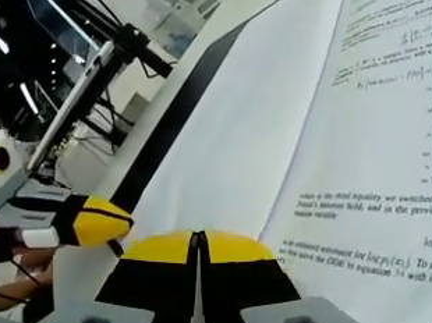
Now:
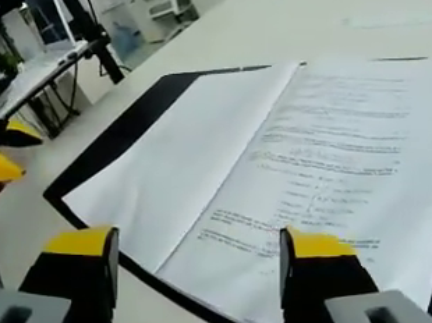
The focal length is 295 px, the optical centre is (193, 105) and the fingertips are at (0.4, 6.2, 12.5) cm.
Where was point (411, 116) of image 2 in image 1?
out of view
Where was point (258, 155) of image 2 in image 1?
[351, 69]
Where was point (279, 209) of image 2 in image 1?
[431, 152]
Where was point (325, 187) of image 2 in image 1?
out of view
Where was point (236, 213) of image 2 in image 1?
[342, 194]
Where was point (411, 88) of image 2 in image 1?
out of view
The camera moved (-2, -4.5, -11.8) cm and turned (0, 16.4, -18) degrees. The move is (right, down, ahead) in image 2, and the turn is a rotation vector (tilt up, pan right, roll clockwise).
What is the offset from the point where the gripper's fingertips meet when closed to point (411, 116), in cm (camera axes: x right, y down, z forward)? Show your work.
Match in image 1: out of view, so can't triangulate
Depth by eye ≈ 20.7 cm
Right of the camera ≈ 19.1 cm
Down from the camera ≈ 1.0 cm
From the fingertips = (right, down, depth) - fingertips = (19.1, 1.0, 20.7) - (0.4, 6.2, 12.5) = (18.7, -5.2, 8.2) cm
Between the fingers? no
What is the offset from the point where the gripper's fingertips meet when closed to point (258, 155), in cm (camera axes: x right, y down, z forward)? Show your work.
Match in image 1: (351, 69)
Lens distortion: noticeable, but triangulation still works here
Corrected for the turn = (351, 69) rotated by (0, -16.4, 18) degrees = (259, 106)
Parallax in y = 106 - 155 = -49 px
Pixels from centre = 106 - 105 = 1 px
Depth = (focal length · move down - pixels from centre · move ahead) / parallax = (295 · (-4.5) - 1 · (-11.8)) / (-49) = (-1327.5 - (-11.8)) / (-49) = -1315.7 / (-49) = 26.9 cm
Right of the camera ≈ 6.1 cm
Down from the camera ≈ 4.7 cm
From the fingertips = (right, down, depth) - fingertips = (6.1, 4.7, 26.9) - (0.4, 6.2, 12.5) = (5.7, -1.5, 14.4) cm
Between the fingers? no
